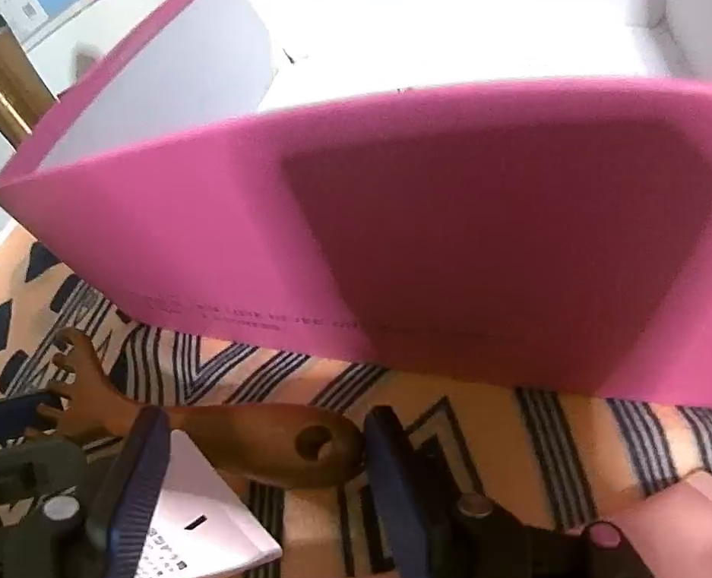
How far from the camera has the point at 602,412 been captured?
4.93 inches

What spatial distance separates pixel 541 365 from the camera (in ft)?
0.41

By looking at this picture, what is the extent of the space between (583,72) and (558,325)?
0.18 m

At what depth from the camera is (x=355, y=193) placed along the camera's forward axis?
0.09 m

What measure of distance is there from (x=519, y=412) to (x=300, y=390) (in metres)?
0.08

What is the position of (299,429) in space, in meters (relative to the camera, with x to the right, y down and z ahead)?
(-0.015, 0.038, 0.121)

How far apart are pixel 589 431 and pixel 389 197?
0.311ft

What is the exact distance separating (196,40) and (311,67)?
0.09 metres

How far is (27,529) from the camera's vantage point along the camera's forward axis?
0.186ft

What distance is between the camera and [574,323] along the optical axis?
102 millimetres

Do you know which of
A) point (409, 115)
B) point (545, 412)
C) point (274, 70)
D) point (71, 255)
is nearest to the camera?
point (409, 115)

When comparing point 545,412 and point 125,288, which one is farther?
point 125,288

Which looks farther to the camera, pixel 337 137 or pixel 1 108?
pixel 1 108

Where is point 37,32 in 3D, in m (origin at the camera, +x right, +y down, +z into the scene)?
(-0.409, -0.360, 0.453)

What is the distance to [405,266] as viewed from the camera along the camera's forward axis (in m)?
0.10

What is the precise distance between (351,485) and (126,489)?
0.08 m

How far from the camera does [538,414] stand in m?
0.13

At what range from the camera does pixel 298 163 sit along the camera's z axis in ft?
0.28

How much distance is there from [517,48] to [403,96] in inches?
9.10

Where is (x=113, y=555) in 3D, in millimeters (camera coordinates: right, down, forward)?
(-38, 45, 60)

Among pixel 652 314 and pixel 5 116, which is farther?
pixel 5 116

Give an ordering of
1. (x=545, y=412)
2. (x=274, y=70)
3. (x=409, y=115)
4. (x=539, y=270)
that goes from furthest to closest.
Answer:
(x=274, y=70) > (x=545, y=412) > (x=539, y=270) > (x=409, y=115)

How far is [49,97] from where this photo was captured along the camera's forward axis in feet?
1.21
